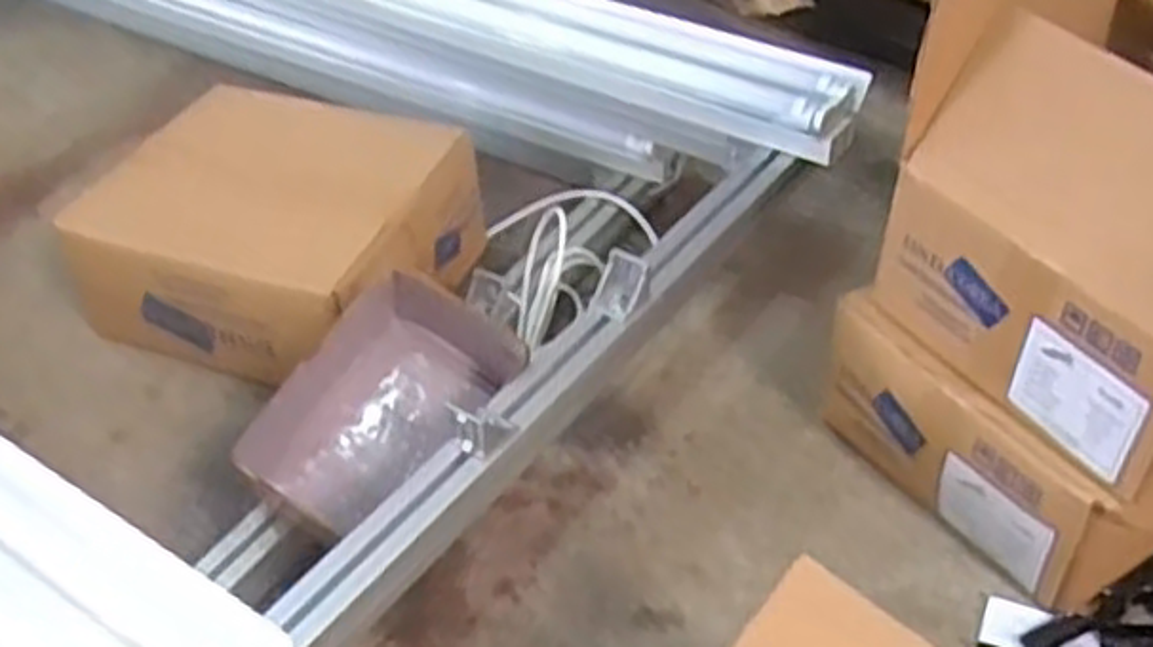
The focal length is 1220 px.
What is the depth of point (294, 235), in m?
1.155
